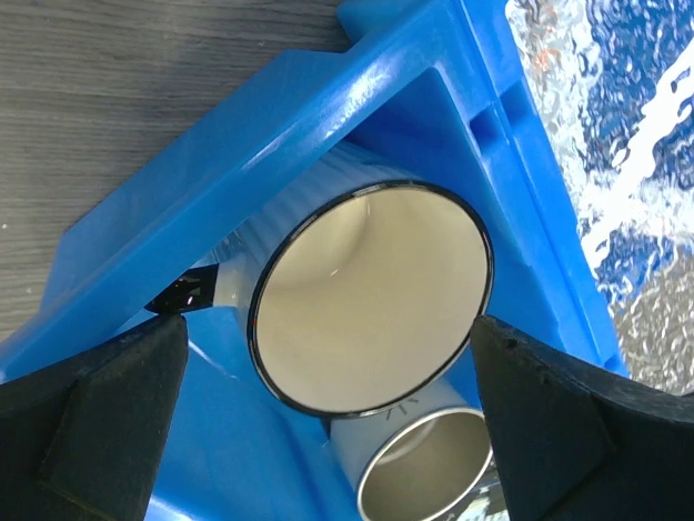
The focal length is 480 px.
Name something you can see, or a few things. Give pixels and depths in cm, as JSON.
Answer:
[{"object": "white black-rimmed cup", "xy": [371, 298], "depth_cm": 20.5}]

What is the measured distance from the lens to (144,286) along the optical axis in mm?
113

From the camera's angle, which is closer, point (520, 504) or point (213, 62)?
point (520, 504)

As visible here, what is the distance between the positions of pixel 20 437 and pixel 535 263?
0.501 feet

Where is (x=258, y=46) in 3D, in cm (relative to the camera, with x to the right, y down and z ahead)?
(-3.8, -9.0, 20.1)

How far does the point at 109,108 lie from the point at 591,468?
0.197 metres

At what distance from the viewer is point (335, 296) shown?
0.212 metres

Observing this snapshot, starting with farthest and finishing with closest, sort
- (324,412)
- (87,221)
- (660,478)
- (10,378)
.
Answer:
(87,221) > (324,412) > (10,378) > (660,478)

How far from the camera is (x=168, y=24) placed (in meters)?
0.184

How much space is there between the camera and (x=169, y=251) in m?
0.111

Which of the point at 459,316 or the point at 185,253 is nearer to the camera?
the point at 185,253

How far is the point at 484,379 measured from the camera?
0.135 meters

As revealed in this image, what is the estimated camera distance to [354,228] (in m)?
0.218

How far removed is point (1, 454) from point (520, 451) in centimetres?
10.0

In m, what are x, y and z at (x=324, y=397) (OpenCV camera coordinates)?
(-0.008, 0.048, 0.168)

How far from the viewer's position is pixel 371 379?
0.589ft

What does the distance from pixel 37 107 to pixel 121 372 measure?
13.1cm

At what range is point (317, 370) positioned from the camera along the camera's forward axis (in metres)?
0.175
